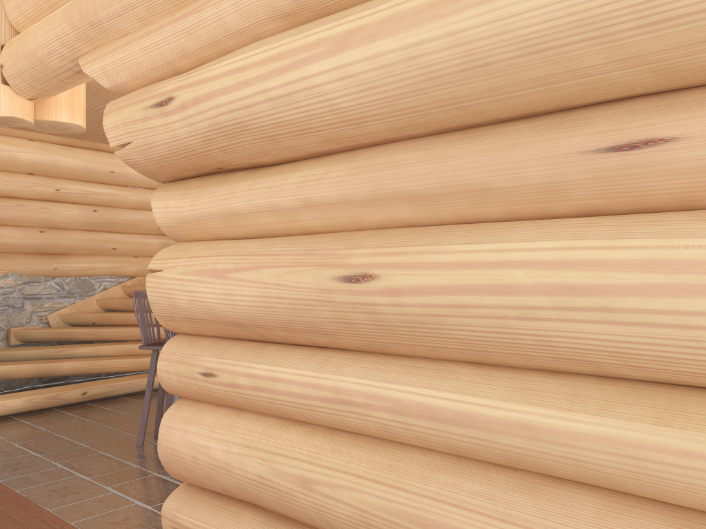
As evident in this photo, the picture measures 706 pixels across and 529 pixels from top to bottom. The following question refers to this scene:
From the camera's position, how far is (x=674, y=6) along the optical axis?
4.69 feet

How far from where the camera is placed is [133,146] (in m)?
3.03

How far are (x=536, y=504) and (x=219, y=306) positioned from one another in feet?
4.79

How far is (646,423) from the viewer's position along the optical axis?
4.94 feet

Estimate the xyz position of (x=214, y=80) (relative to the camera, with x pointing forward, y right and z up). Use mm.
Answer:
(2575, -582, 777)

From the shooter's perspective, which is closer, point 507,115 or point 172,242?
point 507,115

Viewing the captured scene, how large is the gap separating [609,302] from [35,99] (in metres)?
4.40

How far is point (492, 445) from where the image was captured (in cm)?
177

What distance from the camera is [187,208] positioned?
2.92 metres

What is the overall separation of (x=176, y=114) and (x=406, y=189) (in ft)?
4.13

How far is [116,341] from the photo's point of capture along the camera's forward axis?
883 centimetres

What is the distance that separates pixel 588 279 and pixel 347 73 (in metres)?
1.06

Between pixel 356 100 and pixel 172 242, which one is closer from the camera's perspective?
pixel 356 100

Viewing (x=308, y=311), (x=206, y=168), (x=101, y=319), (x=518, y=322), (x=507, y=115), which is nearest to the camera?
(x=518, y=322)

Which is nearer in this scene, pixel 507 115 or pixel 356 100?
pixel 507 115

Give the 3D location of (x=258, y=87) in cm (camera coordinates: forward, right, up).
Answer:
(236, -36, 68)

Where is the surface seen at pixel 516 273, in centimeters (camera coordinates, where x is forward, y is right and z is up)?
(168, 45, -3)

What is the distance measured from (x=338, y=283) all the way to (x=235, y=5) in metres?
1.36

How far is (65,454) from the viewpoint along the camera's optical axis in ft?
16.2

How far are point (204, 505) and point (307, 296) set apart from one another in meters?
1.22

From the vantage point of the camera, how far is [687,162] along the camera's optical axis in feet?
4.96

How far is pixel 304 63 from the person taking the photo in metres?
2.20

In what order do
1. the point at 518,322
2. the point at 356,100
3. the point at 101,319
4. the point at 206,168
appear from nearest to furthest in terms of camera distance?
the point at 518,322 < the point at 356,100 < the point at 206,168 < the point at 101,319
